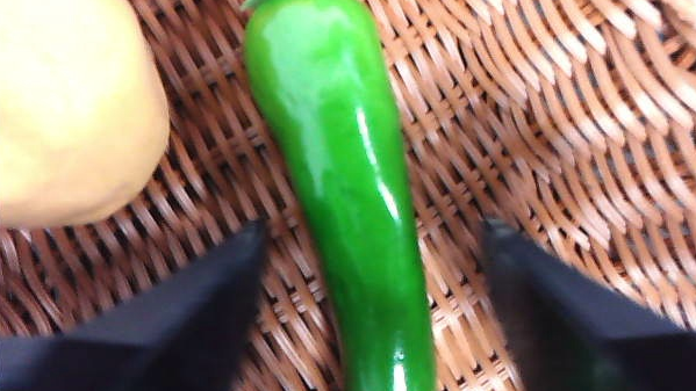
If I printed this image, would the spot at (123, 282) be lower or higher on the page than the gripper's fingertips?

lower

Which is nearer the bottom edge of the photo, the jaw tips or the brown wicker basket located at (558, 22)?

the jaw tips

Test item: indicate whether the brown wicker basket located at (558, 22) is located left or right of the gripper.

right

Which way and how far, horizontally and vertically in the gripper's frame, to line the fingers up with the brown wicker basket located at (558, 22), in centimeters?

right: 4.6 cm and up: 5.0 cm

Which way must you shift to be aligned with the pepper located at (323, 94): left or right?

left

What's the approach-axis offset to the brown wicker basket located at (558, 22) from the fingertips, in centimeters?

about 1.9 cm

